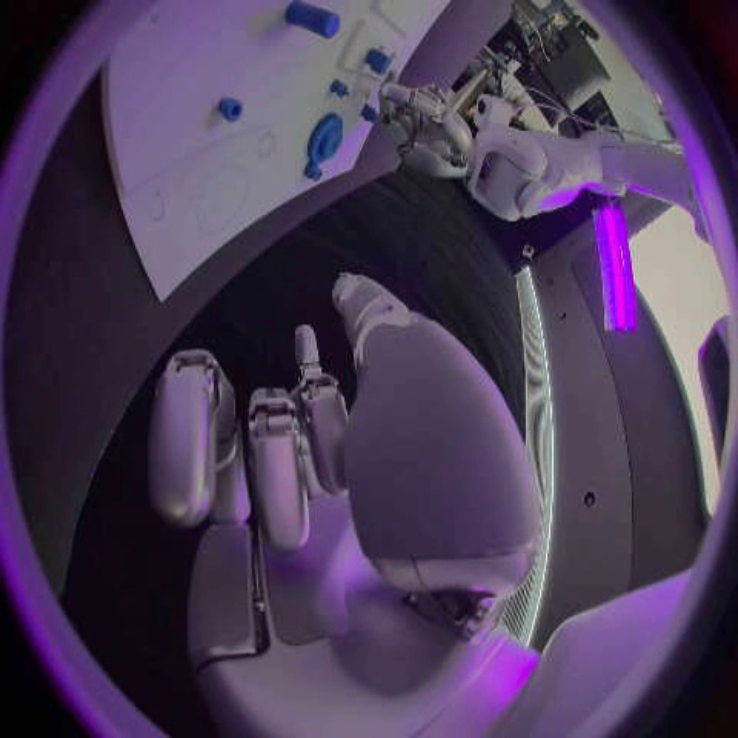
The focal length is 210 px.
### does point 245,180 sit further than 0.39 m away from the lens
no

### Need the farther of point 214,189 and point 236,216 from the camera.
Measured from the camera, the farther of point 214,189 and point 236,216 is point 236,216.

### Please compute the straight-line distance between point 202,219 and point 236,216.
The direct distance between point 202,219 and point 236,216 works out to 0.051 m.

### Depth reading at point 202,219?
Point 202,219 has a depth from the camera of 0.144 m.

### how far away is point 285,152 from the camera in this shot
In camera coordinates, point 285,152 has a depth of 0.183 m.

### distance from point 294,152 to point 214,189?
A string stretched from point 294,152 to point 214,189 would measure 0.115 m.

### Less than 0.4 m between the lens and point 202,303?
yes

